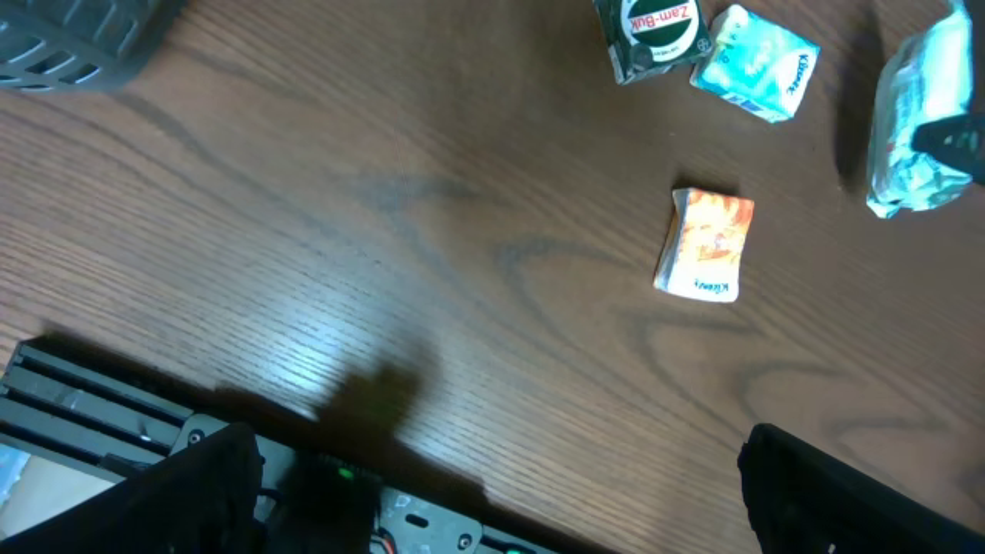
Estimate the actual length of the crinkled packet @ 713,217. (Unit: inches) roughly 2.8 inches
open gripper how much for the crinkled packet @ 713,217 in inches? roughly 1.9 inches
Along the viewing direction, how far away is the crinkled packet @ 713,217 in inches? roughly 13.2 inches
